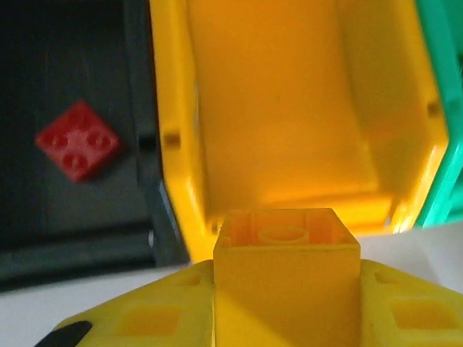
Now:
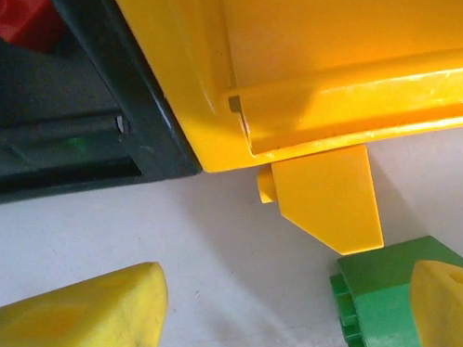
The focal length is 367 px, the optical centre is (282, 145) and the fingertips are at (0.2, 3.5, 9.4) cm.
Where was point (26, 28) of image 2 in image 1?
[85, 173]
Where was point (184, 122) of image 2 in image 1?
[186, 238]
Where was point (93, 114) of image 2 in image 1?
[130, 229]
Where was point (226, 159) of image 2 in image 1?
[204, 255]
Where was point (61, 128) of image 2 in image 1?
[116, 241]
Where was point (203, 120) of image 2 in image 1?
[196, 237]
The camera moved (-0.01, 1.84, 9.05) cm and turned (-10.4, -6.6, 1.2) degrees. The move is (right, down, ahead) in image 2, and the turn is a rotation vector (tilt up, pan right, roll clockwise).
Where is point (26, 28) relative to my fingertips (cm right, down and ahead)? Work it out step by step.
Match in image 1: (85, 173)
Lens distortion: small
Corrected for the turn = (85, 173) rotated by (10.4, 6.6, -1.2) degrees = (136, 110)
Disparity in x = 136 − 26 = 110 px
Pixels from centre = 136 − 282 = -146 px
Depth = (focal length × move right − pixels from centre × move ahead) / disparity = (367 × (-0.01) − (-146) × 9.05) / 110 = (-3.67 − (-1321.3)) / 110 = 1317.63 / 110 = 12.0 cm
Right of the camera = (x − centre x) × depth / focal length = (26 − 282) × 12.0 / 367 = -8.4 cm
Down from the camera = (y − centre y) × depth / focal length = (28 − 145) × 12.0 / 367 = -3.8 cm
Offset = (right, down, depth) − fingertips = (-8.4, -3.8, 12.0) − (0.2, 3.5, 9.4) = (-8.6, -7.3, 2.6) cm
Is that point where the fingertips would close? no
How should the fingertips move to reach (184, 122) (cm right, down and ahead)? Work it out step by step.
Match in image 1: (186, 238)
Lens distortion: small
Corrected for the turn = (186, 238) rotated by (10.4, 6.6, -1.2) degrees = (233, 170)
Disparity in x = 233 − 184 = 49 px
Pixels from centre = 233 − 282 = -49 px
Depth = (focal length × move right − pixels from centre × move ahead) / disparity = (367 × (-0.01) − (-49) × 9.05) / 49 = (-3.67 − (-443.45)) / 49 = 439.78 / 49 = 9.0 cm
Right of the camera = (x − centre x) × depth / focal length = (184 − 282) × 9.0 / 367 = -2.4 cm
Down from the camera = (y − centre y) × depth / focal length = (122 − 145) × 9.0 / 367 = -0.6 cm
Offset = (right, down, depth) − fingertips = (-2.4, -0.6, 9.0) − (0.2, 3.5, 9.4) = (-2.6, -4.1, -0.4) cm
Is that point where the fingertips would close? no
